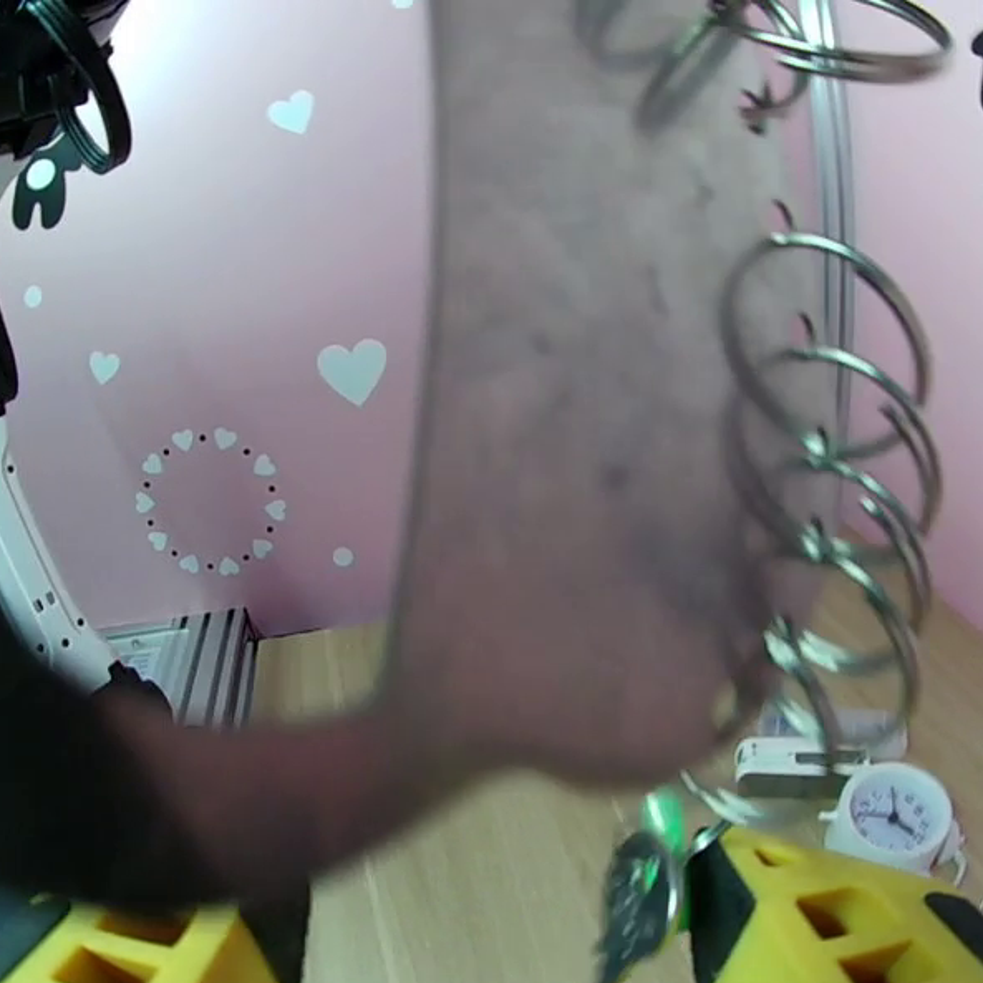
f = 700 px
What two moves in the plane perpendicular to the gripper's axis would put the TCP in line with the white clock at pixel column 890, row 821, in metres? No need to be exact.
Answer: 0.26 right and 0.26 down
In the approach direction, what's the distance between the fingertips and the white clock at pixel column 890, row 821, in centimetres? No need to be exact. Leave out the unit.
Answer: 18
